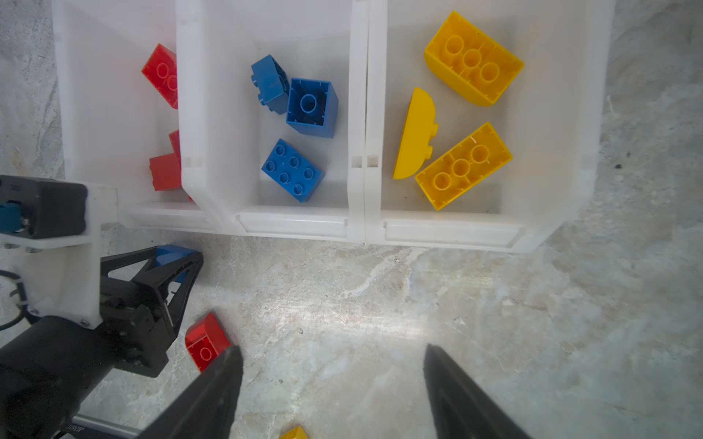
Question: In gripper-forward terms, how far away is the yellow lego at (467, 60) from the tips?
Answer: 158 millimetres.

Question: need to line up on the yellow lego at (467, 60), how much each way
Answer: Right 97 millimetres / up 106 millimetres.

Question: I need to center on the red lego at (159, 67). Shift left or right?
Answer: Left.

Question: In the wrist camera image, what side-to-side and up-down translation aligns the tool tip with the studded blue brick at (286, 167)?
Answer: Left 49 millimetres / up 28 millimetres.

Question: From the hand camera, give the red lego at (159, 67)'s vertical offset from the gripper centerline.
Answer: Up 104 millimetres.

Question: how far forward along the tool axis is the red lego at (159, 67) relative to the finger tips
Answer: 208 millimetres.

